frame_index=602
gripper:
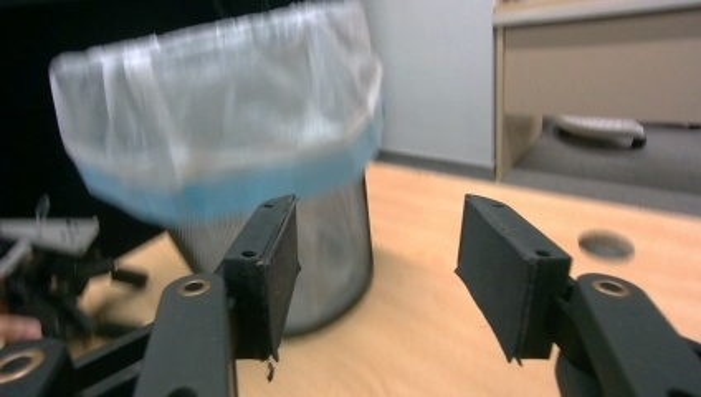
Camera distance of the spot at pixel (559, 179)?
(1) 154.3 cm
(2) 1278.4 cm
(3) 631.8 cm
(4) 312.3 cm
1
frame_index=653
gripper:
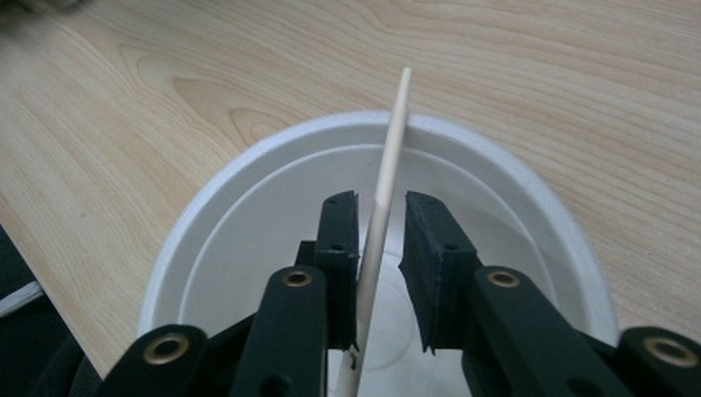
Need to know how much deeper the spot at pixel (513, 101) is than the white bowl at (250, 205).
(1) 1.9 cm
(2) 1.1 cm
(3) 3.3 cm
3
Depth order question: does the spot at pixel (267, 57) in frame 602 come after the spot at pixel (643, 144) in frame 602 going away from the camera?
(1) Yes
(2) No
2
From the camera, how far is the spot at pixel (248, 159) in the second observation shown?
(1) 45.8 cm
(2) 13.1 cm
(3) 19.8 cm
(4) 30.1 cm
2
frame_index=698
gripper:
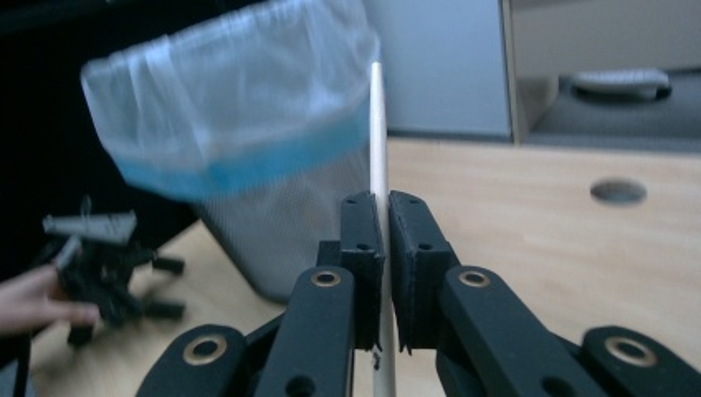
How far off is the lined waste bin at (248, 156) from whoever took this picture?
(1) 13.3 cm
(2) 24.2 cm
2
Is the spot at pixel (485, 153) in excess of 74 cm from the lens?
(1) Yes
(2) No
2
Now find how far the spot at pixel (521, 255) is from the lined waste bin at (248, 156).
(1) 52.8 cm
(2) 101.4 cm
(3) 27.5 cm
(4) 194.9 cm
3
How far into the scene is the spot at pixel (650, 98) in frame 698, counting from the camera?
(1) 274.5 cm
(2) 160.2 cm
2
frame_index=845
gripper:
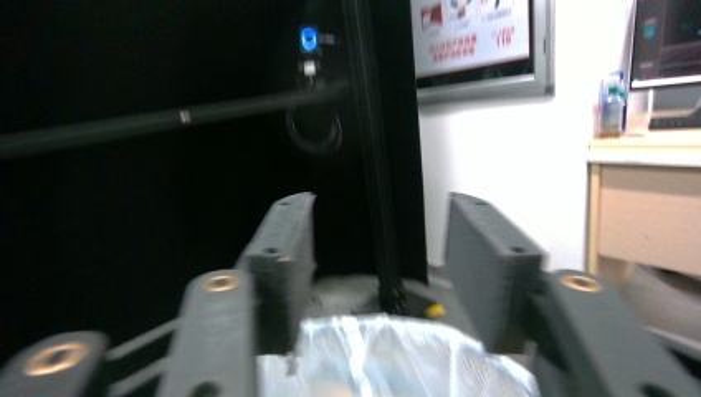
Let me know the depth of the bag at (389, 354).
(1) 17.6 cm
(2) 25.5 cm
2
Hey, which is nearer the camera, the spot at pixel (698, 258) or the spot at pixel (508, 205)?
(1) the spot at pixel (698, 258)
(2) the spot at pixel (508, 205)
1
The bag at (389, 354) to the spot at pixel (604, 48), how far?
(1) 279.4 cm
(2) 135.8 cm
2
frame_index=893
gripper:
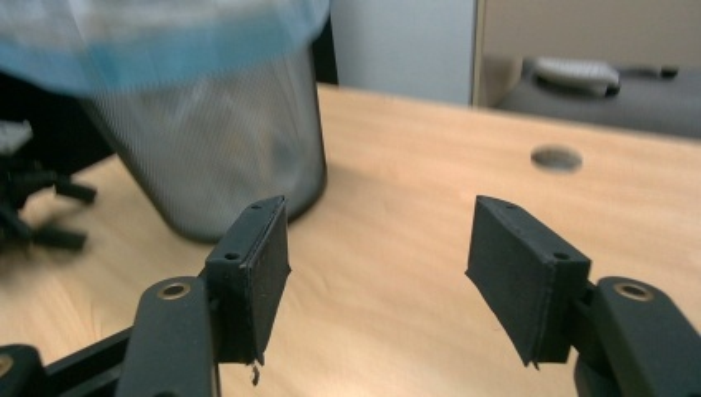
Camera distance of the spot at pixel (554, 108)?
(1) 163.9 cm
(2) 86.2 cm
1
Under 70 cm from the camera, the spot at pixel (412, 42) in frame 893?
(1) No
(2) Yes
1
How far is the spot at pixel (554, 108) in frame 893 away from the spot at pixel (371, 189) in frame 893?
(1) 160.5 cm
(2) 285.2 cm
1
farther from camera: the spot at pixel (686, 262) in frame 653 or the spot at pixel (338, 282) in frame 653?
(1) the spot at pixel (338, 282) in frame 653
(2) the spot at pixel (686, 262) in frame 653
2
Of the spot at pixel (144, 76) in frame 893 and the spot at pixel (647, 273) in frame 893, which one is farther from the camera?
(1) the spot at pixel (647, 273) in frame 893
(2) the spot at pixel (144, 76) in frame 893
1
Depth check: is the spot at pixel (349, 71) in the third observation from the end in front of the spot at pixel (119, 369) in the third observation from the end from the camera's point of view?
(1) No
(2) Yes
2
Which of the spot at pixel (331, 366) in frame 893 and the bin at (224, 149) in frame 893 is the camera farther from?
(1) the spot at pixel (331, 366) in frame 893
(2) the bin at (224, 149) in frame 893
2
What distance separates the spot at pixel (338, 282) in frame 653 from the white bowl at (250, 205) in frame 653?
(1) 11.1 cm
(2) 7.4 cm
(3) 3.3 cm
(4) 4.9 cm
2
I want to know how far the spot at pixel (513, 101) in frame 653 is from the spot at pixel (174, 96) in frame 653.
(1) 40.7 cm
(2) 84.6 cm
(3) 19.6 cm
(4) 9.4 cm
3
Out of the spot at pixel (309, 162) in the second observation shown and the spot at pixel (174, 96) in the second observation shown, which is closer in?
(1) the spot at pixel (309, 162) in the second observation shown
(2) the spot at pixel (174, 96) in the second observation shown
1
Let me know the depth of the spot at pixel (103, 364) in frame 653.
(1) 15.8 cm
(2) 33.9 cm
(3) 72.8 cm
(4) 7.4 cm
1
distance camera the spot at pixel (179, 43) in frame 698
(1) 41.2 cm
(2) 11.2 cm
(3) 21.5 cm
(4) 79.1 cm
3
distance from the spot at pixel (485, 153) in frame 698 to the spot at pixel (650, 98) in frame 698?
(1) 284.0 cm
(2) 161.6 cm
2
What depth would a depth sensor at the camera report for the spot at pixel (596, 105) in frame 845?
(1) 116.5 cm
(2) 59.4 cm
1
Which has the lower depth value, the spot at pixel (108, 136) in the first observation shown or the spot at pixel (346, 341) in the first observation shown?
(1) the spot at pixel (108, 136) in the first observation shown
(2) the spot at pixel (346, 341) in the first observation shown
1
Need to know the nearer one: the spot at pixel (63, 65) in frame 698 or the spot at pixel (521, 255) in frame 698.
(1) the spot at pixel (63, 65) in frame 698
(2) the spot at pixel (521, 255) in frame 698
2
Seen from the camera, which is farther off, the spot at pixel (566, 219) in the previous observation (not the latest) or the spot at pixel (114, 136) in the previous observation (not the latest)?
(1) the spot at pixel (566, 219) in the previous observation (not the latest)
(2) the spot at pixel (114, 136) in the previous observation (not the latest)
1
